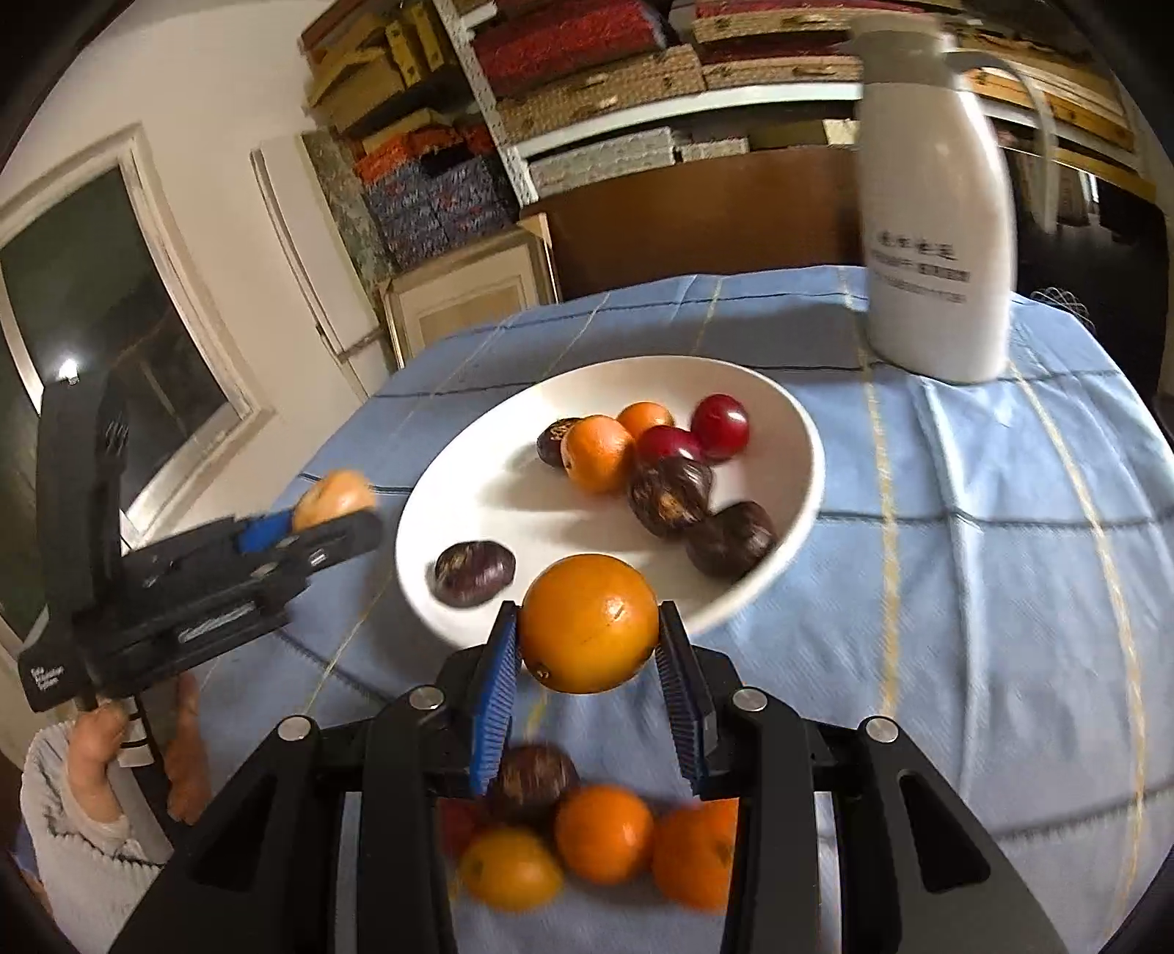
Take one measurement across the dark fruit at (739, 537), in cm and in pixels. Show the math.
Real size: about 4.0 cm
Edge pixels: (694, 564), (770, 520)
Size in pixels = sqrt((770 - 694)^2 + (564 - 520)^2) = 88 px
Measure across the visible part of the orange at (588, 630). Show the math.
Real size: about 3.7 cm
Edge pixels: (588, 554), (588, 693)
Size in pixels = 693 - 554 = 139 px
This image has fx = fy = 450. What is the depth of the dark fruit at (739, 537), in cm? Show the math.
Depth = focal length * real size / size in pixels = 450 * 4.0 / 88 = 20.5 cm
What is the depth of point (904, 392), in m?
0.27
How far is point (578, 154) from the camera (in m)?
0.94
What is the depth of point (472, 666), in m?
0.09
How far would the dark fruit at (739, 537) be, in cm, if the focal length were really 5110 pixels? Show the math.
Depth = focal length * real size / size in pixels = 5110 * 4.0 / 88 = 232.3 cm
